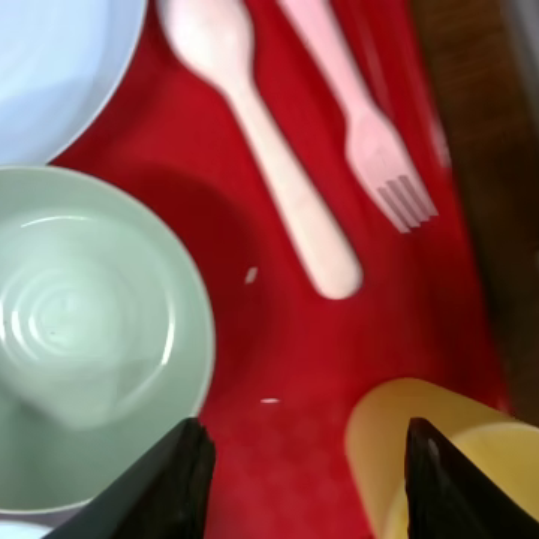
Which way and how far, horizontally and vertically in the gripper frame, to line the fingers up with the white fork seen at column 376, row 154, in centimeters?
right: 3.0 cm; up: 2.3 cm
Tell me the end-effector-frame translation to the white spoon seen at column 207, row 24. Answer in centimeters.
left: 4.1 cm; up: 7.6 cm; forward: 15.0 cm
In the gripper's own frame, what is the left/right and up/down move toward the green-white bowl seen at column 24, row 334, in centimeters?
left: 11.8 cm; down: 4.0 cm
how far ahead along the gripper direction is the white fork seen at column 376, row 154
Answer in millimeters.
about 148 mm
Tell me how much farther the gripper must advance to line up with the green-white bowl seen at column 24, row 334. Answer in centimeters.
about 9.8 cm
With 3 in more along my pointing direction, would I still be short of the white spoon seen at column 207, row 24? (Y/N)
Y
